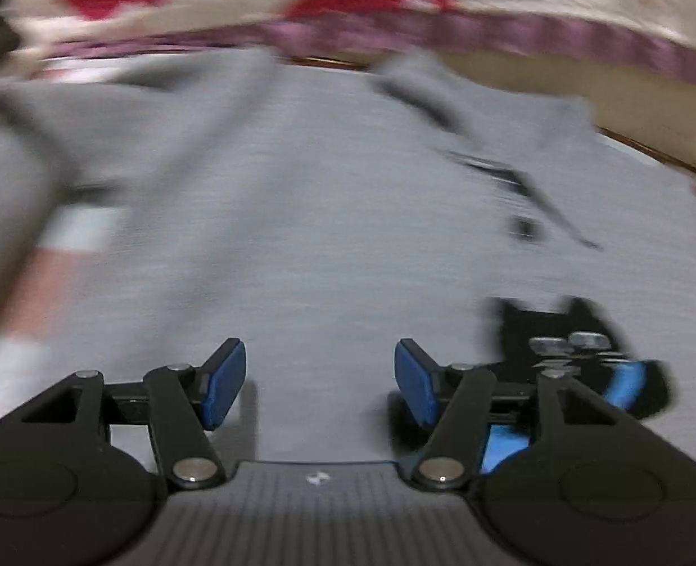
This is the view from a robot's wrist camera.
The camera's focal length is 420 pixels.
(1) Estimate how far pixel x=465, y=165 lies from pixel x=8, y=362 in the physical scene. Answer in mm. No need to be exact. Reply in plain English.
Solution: I'd say 356 millimeters.
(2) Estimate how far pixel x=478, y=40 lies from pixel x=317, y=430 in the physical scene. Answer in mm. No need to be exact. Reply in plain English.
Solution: I'd say 391 millimeters.
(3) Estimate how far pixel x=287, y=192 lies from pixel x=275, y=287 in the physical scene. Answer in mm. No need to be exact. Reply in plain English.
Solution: I'd say 78 millimeters.
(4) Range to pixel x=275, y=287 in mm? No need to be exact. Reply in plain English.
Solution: I'd estimate 235 millimeters.
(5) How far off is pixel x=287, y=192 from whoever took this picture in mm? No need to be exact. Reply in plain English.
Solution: About 280 millimeters.
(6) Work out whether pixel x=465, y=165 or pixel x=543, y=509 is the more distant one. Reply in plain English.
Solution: Pixel x=465, y=165 is further.
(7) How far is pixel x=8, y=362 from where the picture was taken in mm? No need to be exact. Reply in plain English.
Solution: 181 millimeters from the camera.
